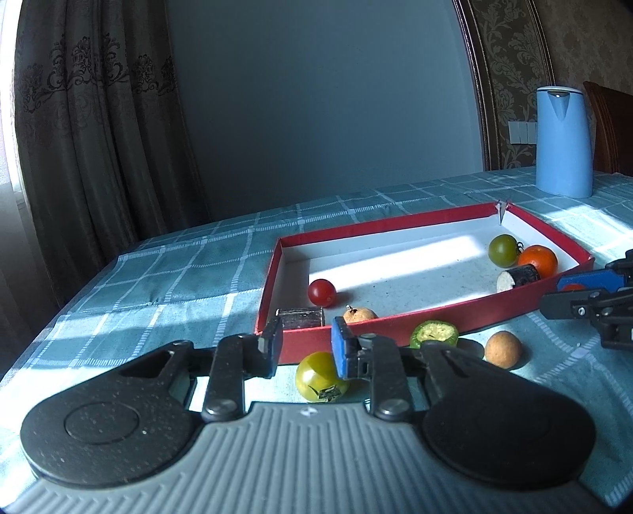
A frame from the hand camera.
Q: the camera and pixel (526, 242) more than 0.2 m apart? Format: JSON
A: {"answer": true}
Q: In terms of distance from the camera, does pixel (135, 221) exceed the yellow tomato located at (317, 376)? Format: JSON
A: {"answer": true}
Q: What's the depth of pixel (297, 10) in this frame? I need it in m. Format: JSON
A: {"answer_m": 0.913}
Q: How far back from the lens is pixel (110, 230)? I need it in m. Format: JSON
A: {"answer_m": 0.731}
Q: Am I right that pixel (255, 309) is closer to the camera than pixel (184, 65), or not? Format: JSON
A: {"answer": true}
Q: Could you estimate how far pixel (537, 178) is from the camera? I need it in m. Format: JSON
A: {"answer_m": 0.496}
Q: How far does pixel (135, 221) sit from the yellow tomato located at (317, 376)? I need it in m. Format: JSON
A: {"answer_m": 0.971}
